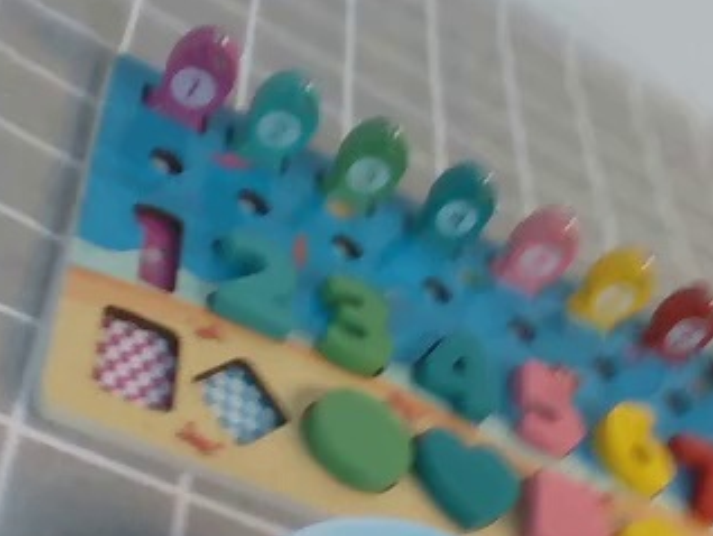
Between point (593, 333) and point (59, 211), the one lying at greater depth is point (593, 333).
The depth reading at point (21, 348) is 36.9 centimetres.
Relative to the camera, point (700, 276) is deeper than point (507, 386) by 17.1 centimetres.
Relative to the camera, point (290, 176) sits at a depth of 49.3 centimetres.
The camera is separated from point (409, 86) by 61.4 centimetres.
